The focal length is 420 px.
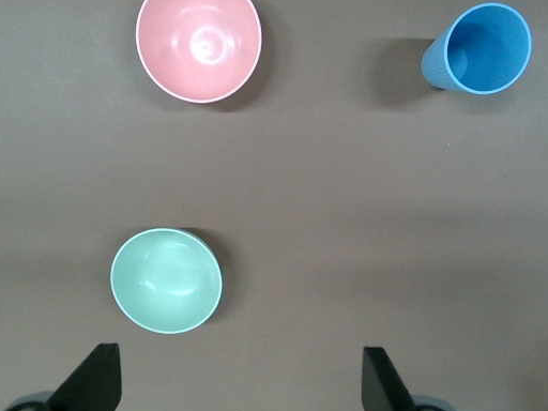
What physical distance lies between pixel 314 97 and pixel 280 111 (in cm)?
4.4

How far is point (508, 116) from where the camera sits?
507mm

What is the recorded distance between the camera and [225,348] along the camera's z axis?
0.575 m

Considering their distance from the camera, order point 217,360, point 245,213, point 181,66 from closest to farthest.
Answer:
point 181,66, point 245,213, point 217,360

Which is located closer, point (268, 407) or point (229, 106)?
point (229, 106)

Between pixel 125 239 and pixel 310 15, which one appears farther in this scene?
pixel 125 239

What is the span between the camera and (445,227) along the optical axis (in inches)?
21.08

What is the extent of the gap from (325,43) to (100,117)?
292 mm

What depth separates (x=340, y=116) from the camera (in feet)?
1.674

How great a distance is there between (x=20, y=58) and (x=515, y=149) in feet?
2.041

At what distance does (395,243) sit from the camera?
0.540m

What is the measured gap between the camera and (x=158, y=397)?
592 mm

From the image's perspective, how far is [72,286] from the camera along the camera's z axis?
22.08 inches

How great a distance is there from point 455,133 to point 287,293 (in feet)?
0.974

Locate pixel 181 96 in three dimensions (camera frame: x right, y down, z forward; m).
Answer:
(-0.102, -0.120, 0.457)

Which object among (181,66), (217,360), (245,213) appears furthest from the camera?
(217,360)

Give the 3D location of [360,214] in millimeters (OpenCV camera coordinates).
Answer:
(111, 12, 534)

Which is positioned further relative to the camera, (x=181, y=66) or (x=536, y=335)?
(x=536, y=335)

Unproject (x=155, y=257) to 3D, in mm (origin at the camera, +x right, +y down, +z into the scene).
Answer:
(-155, 68, 543)

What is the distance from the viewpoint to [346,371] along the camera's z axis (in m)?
0.578

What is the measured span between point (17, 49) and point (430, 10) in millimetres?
500

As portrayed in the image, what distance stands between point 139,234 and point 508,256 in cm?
47.2

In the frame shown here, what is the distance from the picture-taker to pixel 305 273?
55.1cm
